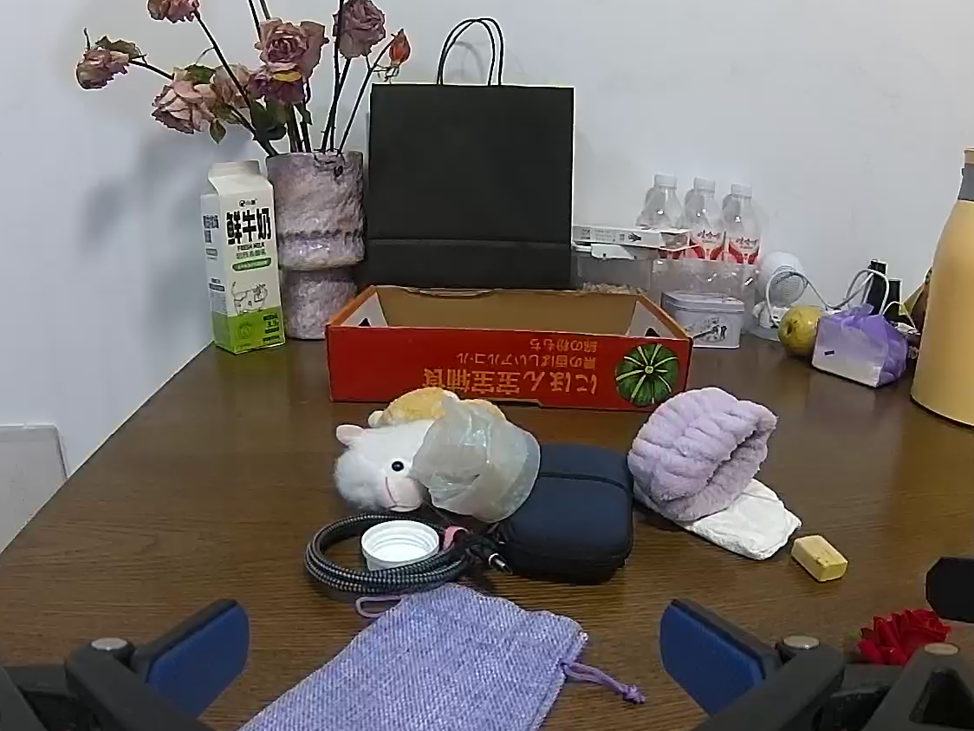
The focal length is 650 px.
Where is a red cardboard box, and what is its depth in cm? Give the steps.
Pixel: (537, 346)
Opposite edges: (326, 343), (690, 353)
Size in pixels = √((690 - 326)² + (353 - 343)²) = 364 px
Physical size ≈ 32.3 cm
Depth = focal length · physical size / size in pixels = 650 · 32.3 / 364 = 57.7 cm
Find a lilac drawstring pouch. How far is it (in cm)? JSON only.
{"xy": [441, 695], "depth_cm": 25.1}
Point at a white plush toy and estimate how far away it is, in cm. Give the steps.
Pixel: (369, 472)
Opposite edges: (382, 509), (384, 425)
Size in pixels = √((384 - 382)² + (509 - 425)²) = 84 px
Physical size ≈ 5.0 cm
Depth = focal length · physical size / size in pixels = 650 · 5.0 / 84 = 38.7 cm
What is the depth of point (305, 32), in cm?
58.3
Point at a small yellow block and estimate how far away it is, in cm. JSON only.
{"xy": [812, 554], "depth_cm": 32.8}
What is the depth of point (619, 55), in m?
0.78
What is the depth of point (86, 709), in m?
0.08
